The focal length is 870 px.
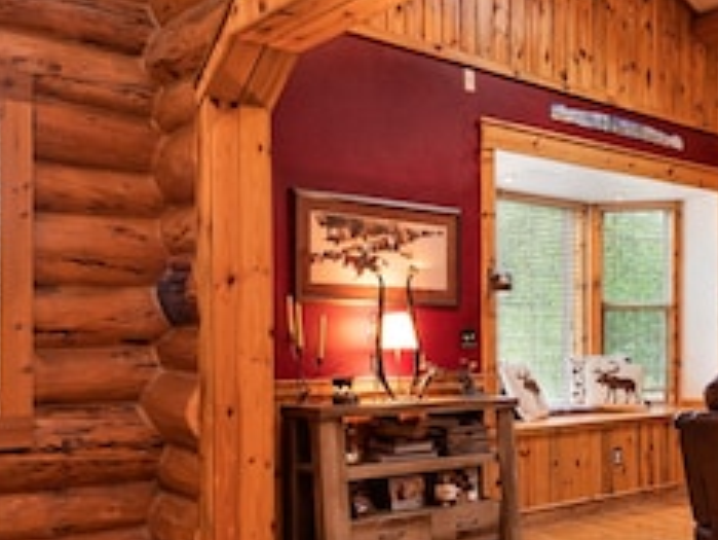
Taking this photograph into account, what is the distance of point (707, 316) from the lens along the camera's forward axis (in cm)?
649

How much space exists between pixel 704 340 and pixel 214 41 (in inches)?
179

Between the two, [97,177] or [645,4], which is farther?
[645,4]

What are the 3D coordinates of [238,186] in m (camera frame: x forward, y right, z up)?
(3.71, -0.47, 0.32)

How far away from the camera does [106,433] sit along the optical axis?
12.8 feet

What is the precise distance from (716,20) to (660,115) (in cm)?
96

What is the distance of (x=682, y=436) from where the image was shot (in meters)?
2.95

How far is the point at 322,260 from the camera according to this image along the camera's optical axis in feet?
14.8

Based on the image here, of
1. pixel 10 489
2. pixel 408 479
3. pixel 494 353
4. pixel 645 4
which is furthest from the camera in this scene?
pixel 645 4

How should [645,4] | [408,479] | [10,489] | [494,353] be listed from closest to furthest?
[10,489] → [408,479] → [494,353] → [645,4]

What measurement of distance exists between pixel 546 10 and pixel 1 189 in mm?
3520

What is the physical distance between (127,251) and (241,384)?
0.89 m

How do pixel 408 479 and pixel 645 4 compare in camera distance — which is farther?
pixel 645 4

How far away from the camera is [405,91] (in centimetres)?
492

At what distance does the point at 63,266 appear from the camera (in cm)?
390

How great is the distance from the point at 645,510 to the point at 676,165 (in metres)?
2.53

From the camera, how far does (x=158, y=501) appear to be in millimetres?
3922

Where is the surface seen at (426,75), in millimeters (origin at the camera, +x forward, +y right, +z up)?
(5006, 412, 1059)

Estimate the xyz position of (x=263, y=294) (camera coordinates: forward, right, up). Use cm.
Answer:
(369, -37, -12)

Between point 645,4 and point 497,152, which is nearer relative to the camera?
point 497,152

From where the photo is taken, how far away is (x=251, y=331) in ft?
12.0

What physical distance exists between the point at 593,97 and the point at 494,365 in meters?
2.01

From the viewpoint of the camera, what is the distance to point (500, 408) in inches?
183
